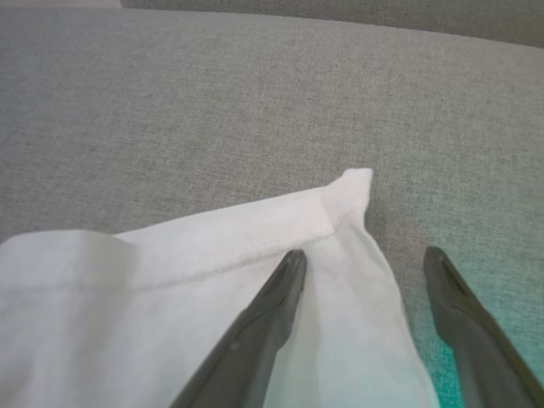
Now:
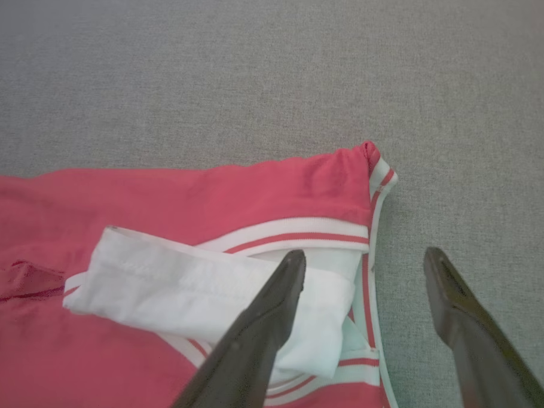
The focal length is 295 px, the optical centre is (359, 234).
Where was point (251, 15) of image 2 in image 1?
[318, 153]
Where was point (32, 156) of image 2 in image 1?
out of view
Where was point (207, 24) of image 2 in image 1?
[221, 169]
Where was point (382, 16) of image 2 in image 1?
out of view
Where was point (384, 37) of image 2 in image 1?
out of view
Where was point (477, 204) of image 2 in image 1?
out of view
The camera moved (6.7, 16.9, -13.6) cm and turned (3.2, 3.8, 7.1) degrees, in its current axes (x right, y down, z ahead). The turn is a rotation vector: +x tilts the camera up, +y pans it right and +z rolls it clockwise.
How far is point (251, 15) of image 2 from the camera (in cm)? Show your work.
Match in image 1: (318, 153)
Lens distortion: small
Corrected for the turn = (318, 153) rotated by (-3.2, -3.8, -7.1) degrees = (290, 176)
Parallax in y = 176 - 15 = 161 px
Pixels from centre = 176 - 234 = -58 px
Depth = (focal length * move down - pixels from centre * move ahead) / parallax = (295 * 16.9 - (-58) * (-13.6)) / 161 = (4985.5 - 788.8) / 161 = 4196.7 / 161 = 26.1 cm
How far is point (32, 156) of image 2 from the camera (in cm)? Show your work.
Match in image 1: out of view, so can't triangulate
Depth by eye ≈ 20.3 cm
